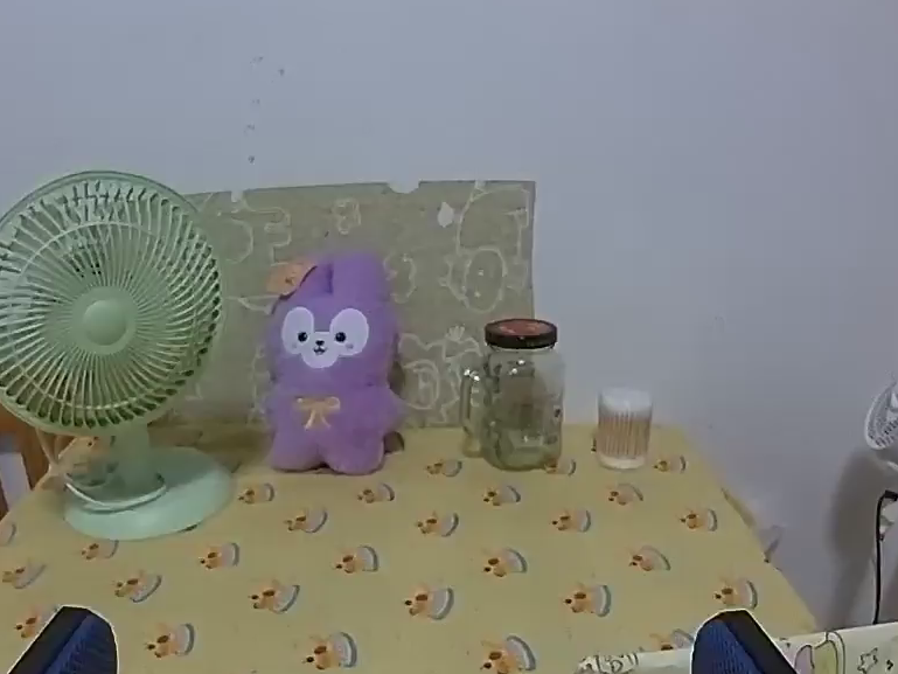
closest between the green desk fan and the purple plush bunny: The green desk fan.
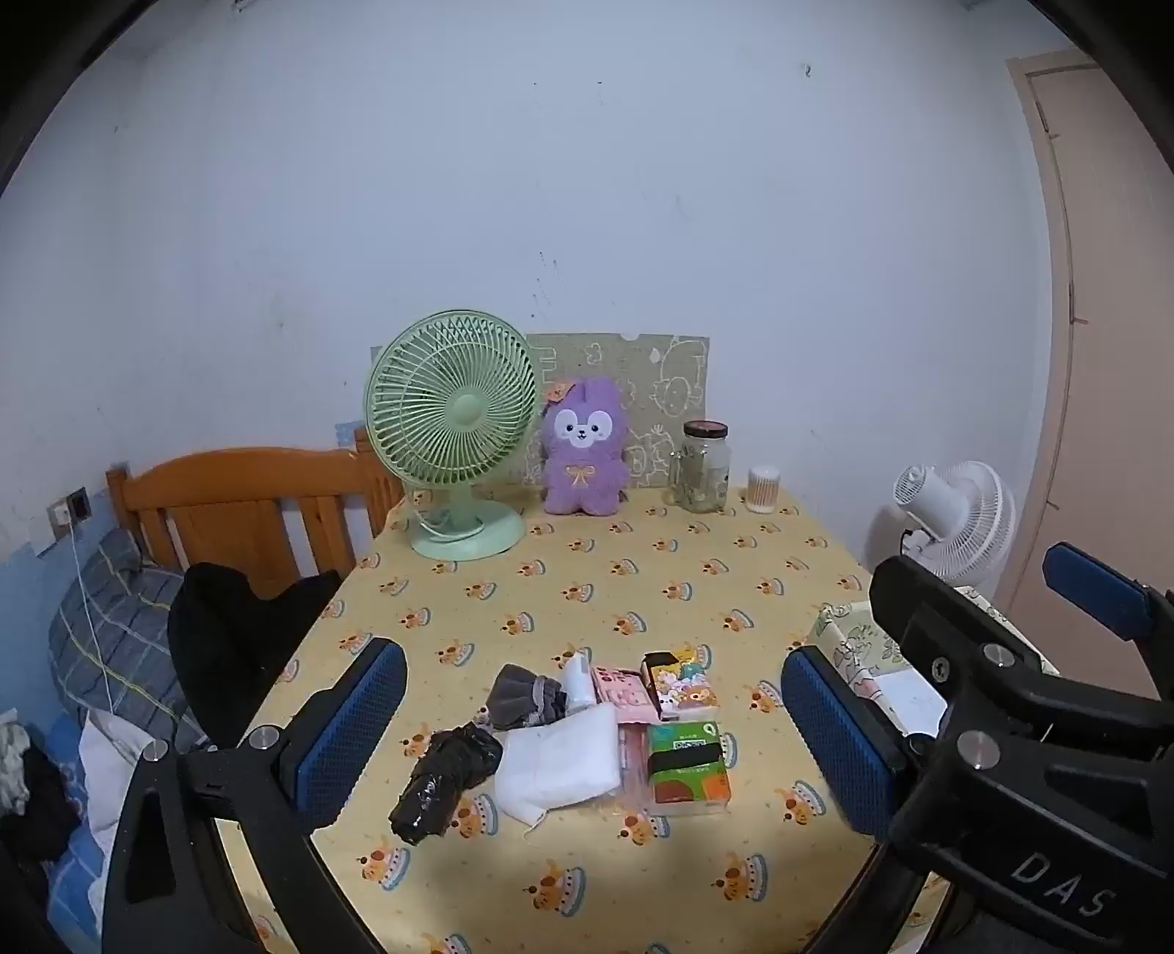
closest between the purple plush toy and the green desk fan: The green desk fan.
